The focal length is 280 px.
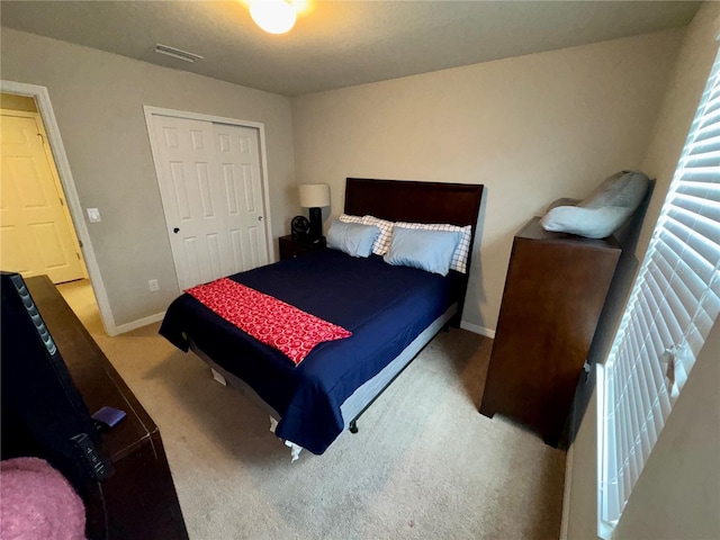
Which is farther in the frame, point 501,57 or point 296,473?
point 501,57

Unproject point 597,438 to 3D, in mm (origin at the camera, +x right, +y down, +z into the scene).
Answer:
(876, 619, 1049)

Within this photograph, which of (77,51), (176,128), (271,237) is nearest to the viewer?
(77,51)

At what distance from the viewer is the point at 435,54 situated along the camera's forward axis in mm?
2098

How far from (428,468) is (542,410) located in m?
0.73

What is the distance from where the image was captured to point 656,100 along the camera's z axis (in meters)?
1.73

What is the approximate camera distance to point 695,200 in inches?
33.4

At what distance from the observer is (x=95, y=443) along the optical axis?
626mm

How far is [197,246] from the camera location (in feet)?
10.0

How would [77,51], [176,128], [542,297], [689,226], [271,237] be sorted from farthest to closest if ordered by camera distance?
1. [271,237]
2. [176,128]
3. [77,51]
4. [542,297]
5. [689,226]

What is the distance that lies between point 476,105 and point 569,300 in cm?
175

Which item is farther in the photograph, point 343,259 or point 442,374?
point 343,259

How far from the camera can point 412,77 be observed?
8.39 ft

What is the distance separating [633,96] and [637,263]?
1230 millimetres

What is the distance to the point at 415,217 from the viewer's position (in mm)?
2805

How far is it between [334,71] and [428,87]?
0.83m

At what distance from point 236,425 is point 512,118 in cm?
289

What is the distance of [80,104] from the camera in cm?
215

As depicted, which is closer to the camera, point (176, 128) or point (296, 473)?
point (296, 473)

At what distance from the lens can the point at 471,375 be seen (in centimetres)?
217

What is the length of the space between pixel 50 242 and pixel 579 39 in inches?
223

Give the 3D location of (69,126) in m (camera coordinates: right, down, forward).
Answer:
(-2.17, -1.07, 2.12)

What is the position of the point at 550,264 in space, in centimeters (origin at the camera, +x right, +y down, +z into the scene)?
(94, -3, 141)
